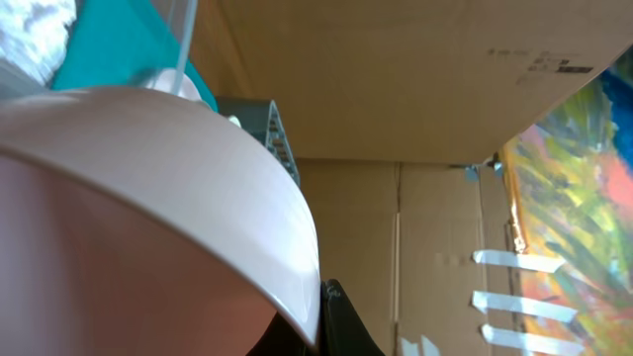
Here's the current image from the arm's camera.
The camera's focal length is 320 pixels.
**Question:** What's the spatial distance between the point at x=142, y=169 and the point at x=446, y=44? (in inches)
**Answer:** 26.9

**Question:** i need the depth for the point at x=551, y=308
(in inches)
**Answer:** 43.8

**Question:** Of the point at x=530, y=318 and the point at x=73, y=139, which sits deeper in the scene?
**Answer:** point at x=530, y=318

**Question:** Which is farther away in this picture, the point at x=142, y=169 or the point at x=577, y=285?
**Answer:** point at x=577, y=285

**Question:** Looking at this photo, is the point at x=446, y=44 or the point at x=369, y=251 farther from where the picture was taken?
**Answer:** point at x=369, y=251

